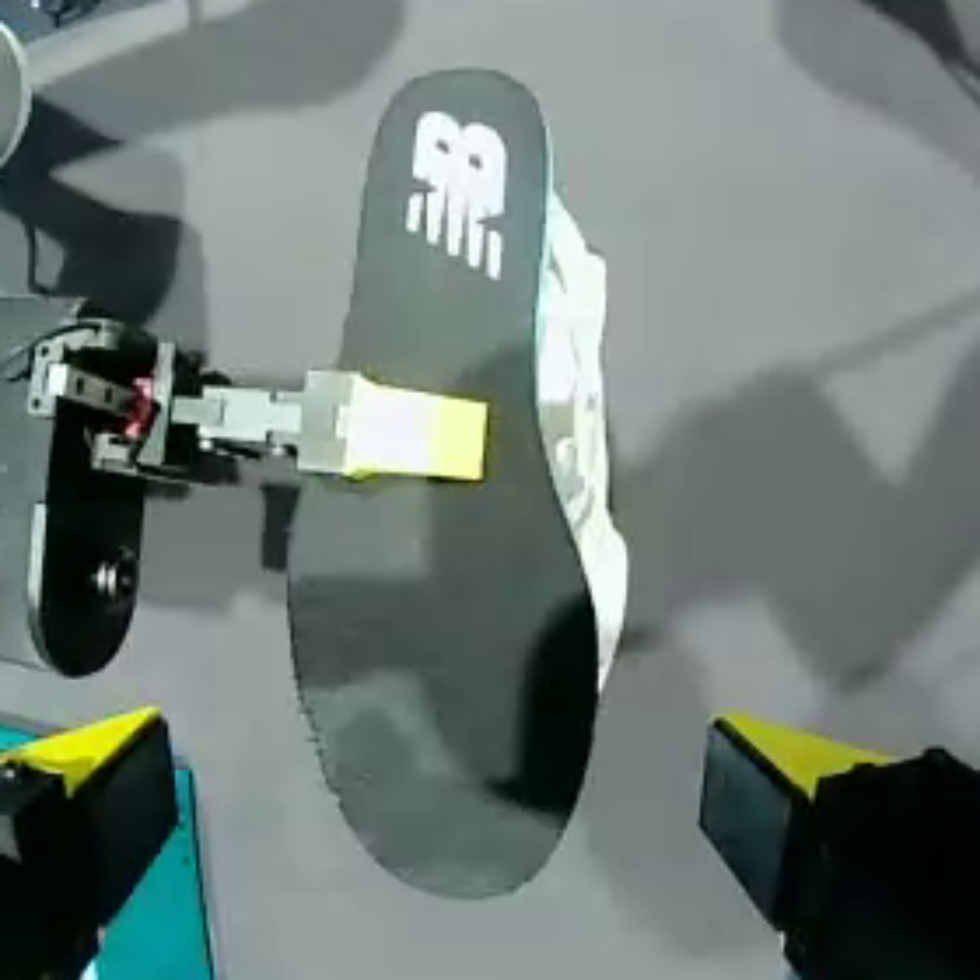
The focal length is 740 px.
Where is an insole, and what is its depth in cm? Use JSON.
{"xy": [439, 603], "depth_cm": 20.5}
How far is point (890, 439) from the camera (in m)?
0.40
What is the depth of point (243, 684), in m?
0.44
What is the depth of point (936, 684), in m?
0.38
